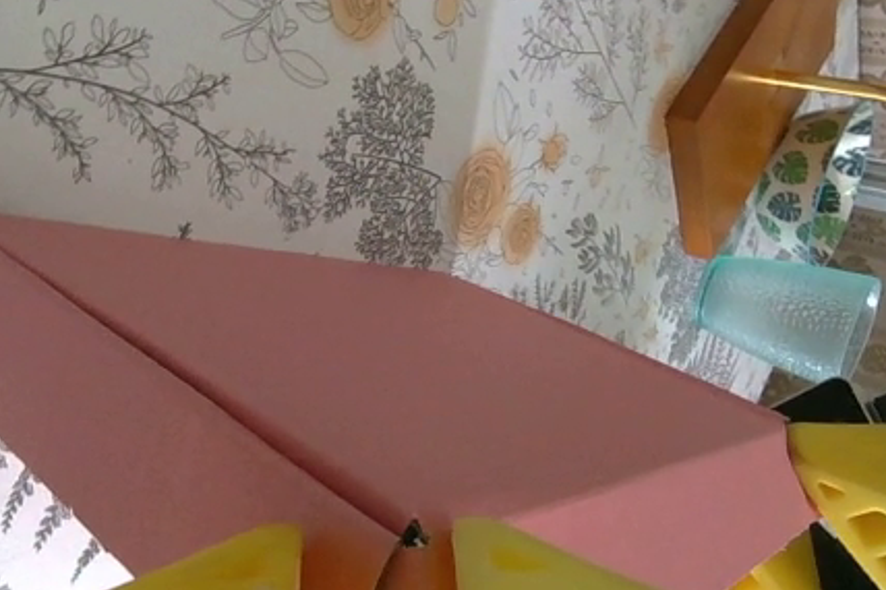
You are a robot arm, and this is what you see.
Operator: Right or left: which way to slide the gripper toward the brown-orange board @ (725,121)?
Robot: Right.
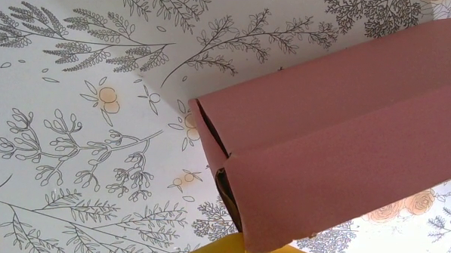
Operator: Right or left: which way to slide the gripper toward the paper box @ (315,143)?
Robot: Right.
